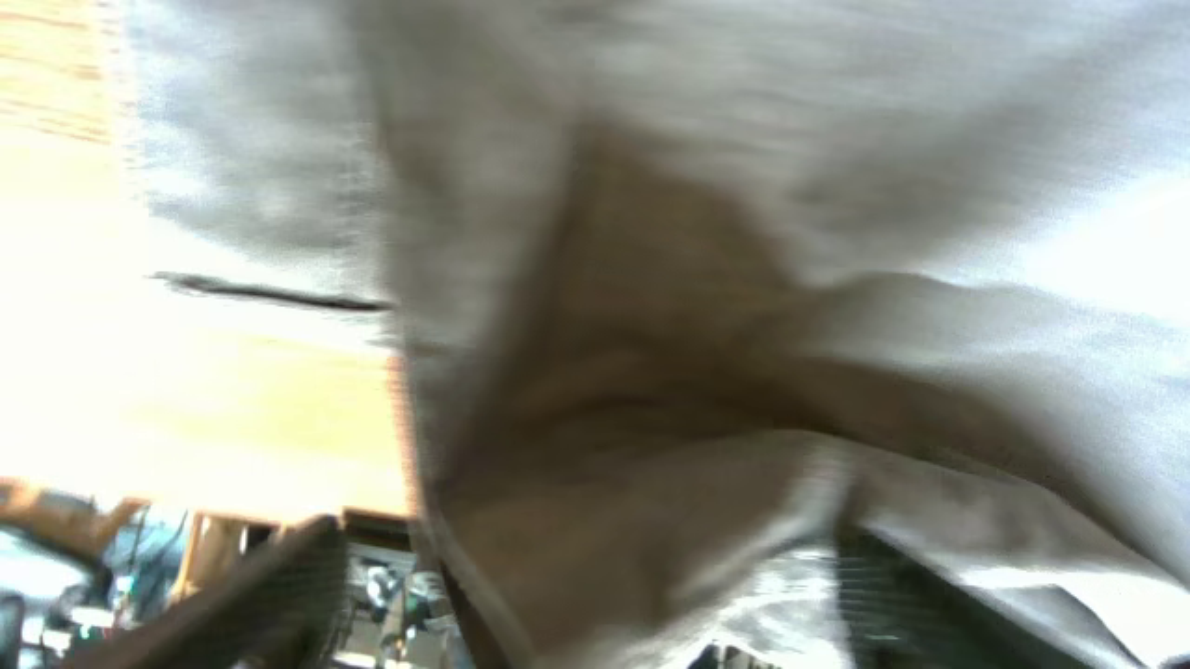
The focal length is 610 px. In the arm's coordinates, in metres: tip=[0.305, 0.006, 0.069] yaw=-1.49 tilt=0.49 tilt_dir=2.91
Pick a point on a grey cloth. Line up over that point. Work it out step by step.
Grey cloth: pixel (787, 268)
Spot straight below the gripper: (648, 229)
Offset right in the picture: about 0.034 m
Offset up in the picture: about -0.007 m
Picture right, in the arm's axes = (cos(yaw), sin(yaw)) = (cos(-1.49), sin(-1.49)) = (0.081, -0.997)
Picture up, in the arm's axes = (-sin(yaw), cos(yaw)) = (0.997, 0.081)
Move = offset right * picture right + offset up * picture up = 0.034 * (0.081, -0.997) + (-0.007) * (0.997, 0.081) = (-0.004, -0.034) m
Goal = tip + move = (0.305, 0.006) + (-0.004, -0.034) = (0.301, -0.028) m
Length of the move = sqrt((-0.004)^2 + (-0.034)^2) = 0.034 m
Lined up before the move (within 0.02 m)? 0.034 >= 0.02, so no
